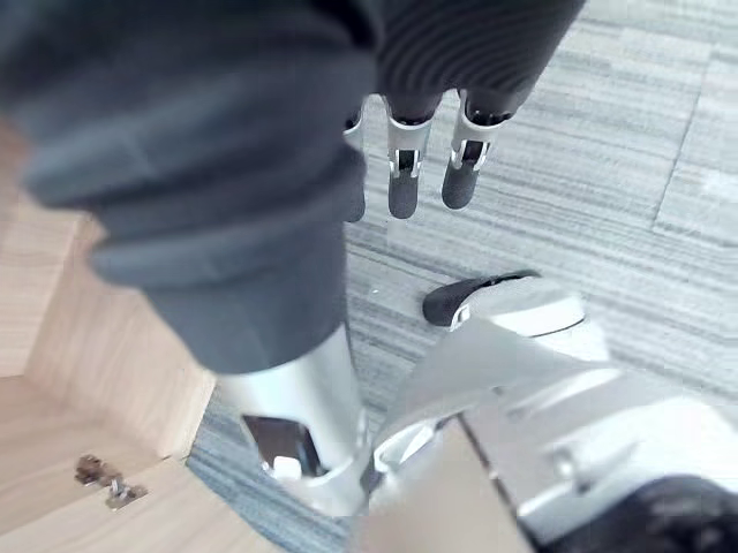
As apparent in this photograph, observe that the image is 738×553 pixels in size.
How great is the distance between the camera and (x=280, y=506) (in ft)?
1.989

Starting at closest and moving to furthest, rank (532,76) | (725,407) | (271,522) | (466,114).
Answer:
(532,76) < (466,114) < (725,407) < (271,522)

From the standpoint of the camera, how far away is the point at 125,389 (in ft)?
2.029

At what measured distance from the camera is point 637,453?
91 mm

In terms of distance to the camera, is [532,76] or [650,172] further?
[650,172]

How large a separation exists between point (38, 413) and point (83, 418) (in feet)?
0.207

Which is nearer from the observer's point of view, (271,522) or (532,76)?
(532,76)

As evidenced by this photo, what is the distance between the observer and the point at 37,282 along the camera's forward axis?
2.101 feet

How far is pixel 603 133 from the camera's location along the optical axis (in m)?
0.556

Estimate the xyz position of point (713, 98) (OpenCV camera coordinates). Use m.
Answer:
(0.550, -0.297, 0.525)

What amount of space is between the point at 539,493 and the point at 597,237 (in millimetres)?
574

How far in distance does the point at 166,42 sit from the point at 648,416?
13.1 cm

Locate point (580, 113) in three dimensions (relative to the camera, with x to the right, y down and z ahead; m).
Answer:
(0.362, -0.287, 0.567)

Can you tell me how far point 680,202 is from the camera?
20.55 inches

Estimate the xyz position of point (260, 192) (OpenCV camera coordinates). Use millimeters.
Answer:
(-11, -11, 40)

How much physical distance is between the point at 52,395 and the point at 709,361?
1.071 m

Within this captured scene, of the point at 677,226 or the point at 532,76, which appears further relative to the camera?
the point at 677,226

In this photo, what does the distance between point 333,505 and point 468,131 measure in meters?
0.125

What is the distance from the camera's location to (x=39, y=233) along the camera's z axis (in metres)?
0.619

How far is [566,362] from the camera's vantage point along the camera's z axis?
125 mm

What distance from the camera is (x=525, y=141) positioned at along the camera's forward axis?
58.2 centimetres

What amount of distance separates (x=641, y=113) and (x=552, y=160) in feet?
0.488

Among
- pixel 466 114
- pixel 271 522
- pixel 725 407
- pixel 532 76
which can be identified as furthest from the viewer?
pixel 271 522
